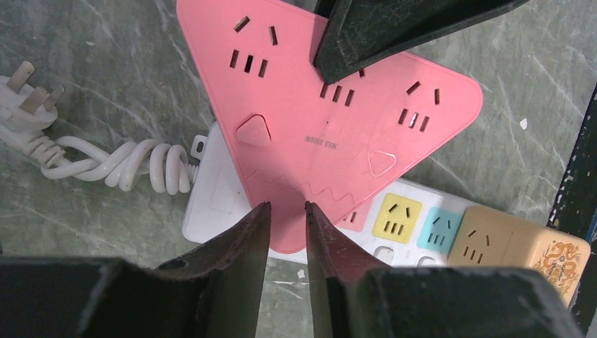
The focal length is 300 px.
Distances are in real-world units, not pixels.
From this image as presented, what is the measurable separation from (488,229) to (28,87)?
309mm

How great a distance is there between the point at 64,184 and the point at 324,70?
7.04 inches

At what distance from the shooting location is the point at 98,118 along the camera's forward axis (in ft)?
0.620

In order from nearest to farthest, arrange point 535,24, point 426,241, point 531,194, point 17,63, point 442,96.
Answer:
point 442,96 → point 17,63 → point 426,241 → point 535,24 → point 531,194

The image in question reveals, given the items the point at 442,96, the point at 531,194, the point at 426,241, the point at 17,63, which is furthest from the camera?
the point at 531,194

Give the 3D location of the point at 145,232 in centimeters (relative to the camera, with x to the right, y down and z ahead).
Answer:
(-10.6, 4.3, 21.0)

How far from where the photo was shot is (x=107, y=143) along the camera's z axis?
7.60 inches

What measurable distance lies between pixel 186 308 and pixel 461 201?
0.793 feet

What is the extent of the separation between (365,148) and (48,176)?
0.184 metres

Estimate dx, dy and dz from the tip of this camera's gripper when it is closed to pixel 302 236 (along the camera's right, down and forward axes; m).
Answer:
(0.009, 0.017, 0.012)

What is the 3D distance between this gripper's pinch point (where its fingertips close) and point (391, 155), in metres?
0.059

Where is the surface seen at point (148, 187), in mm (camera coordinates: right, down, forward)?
(-101, 11, 205)

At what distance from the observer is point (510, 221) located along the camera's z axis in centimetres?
20.6

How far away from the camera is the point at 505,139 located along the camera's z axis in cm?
27.6

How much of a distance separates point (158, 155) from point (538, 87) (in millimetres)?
324

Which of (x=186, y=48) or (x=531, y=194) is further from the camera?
(x=531, y=194)

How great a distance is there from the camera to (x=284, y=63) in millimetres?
132

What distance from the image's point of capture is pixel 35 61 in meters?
0.175

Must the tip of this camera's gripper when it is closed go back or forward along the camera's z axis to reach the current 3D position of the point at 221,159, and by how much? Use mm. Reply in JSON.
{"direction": "forward", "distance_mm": 38}

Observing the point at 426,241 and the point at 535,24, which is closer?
the point at 426,241

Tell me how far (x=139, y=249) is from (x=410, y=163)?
18.7 cm

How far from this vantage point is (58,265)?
3.4 cm

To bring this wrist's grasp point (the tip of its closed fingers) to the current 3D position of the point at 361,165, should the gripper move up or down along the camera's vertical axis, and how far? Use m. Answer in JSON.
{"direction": "up", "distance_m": 0.020}

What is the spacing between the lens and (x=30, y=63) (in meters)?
0.174

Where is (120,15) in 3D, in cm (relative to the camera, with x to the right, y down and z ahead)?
(-10.7, -9.3, 18.1)

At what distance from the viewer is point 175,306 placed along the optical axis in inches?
1.90

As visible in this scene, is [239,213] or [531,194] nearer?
[239,213]
